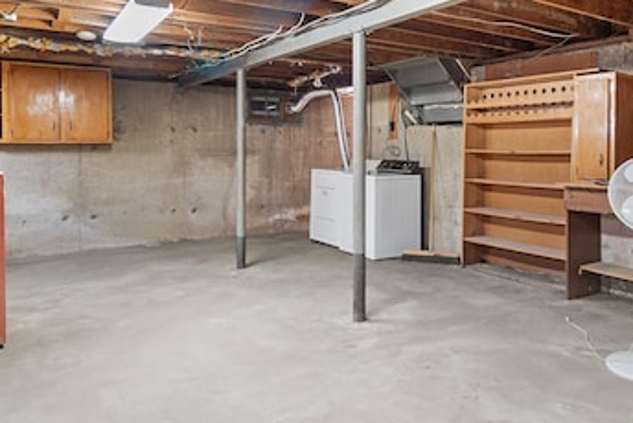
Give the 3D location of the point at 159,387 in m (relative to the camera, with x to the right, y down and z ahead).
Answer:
(-0.74, 0.83, 2.84)

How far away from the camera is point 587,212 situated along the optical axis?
4276 millimetres

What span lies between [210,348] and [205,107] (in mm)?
4814

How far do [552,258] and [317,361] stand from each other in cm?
282

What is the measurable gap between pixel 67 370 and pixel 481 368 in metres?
2.15

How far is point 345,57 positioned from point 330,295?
2.86 metres

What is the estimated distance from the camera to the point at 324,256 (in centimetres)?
620

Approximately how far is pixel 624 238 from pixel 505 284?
107 centimetres

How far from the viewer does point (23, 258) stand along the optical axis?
649 cm

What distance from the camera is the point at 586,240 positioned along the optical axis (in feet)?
14.4

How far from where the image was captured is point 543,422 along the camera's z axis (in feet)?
7.71

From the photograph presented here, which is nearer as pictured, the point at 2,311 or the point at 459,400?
the point at 459,400

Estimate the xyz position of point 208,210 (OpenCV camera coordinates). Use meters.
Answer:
(-1.42, -0.04, 7.68)

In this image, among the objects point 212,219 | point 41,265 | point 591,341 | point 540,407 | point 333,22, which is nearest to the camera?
point 540,407

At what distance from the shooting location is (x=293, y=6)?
3857mm

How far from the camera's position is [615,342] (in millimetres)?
3290

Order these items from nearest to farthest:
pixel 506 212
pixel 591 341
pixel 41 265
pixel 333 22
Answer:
1. pixel 591 341
2. pixel 333 22
3. pixel 506 212
4. pixel 41 265

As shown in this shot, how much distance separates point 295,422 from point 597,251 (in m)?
3.25

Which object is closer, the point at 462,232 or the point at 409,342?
the point at 409,342

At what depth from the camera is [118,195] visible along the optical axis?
23.3ft

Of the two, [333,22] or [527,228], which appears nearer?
[333,22]

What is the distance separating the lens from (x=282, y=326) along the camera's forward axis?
12.2 feet

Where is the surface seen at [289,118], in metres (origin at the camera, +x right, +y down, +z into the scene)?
(-0.37, -1.37, 8.09)
